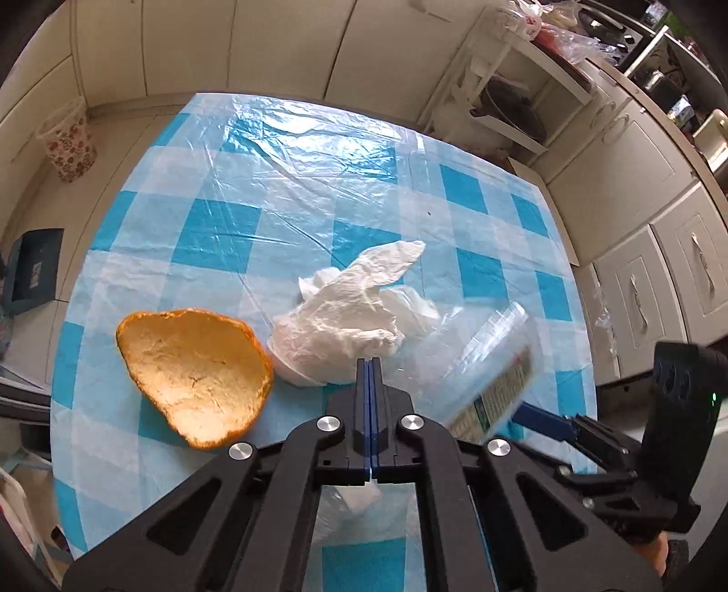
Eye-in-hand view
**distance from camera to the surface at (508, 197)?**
about 30 cm

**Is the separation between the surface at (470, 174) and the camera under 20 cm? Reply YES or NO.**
NO

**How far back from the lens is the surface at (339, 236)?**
about 20 cm

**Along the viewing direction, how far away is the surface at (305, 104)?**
about 26 cm

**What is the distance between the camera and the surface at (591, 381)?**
about 23 cm

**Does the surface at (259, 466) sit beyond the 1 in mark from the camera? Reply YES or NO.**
YES

